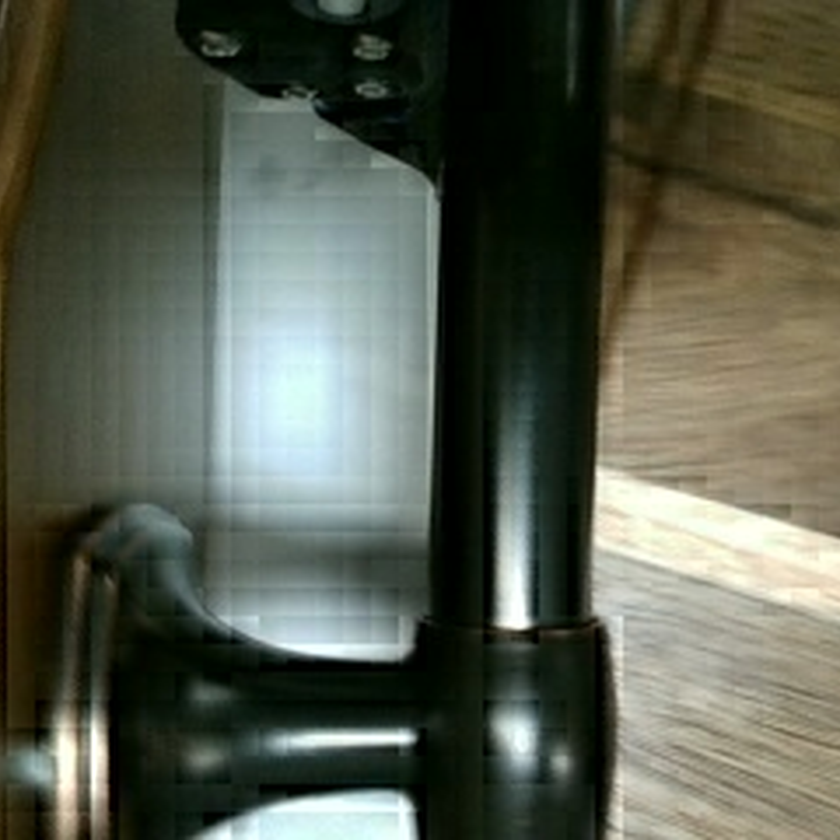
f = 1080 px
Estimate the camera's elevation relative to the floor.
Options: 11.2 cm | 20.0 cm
20.0 cm
